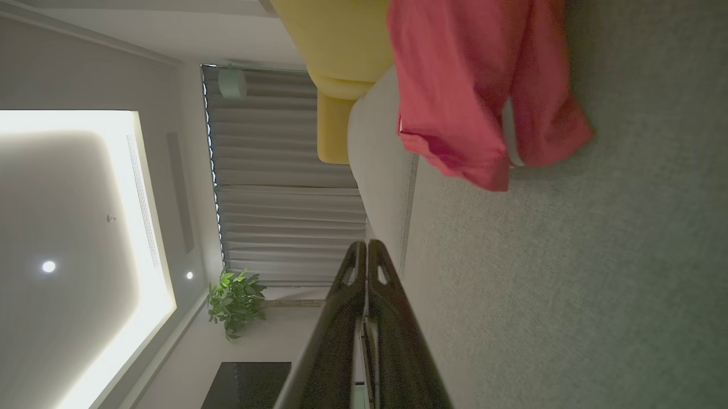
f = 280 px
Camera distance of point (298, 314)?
145 in
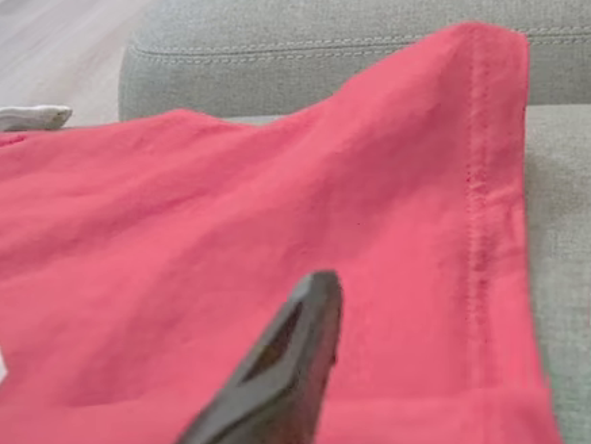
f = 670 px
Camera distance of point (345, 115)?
8 in
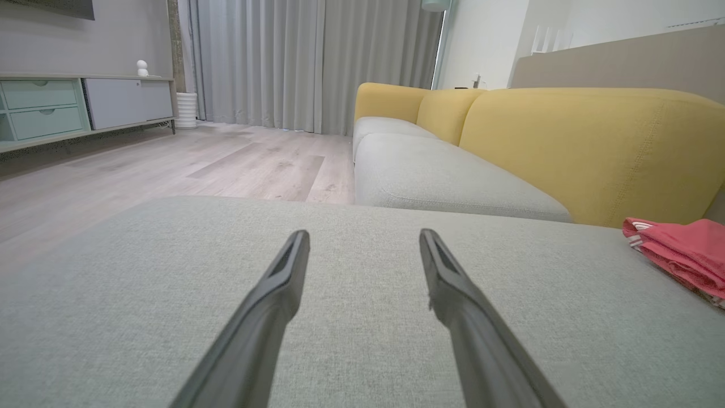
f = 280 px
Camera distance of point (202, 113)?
138 in
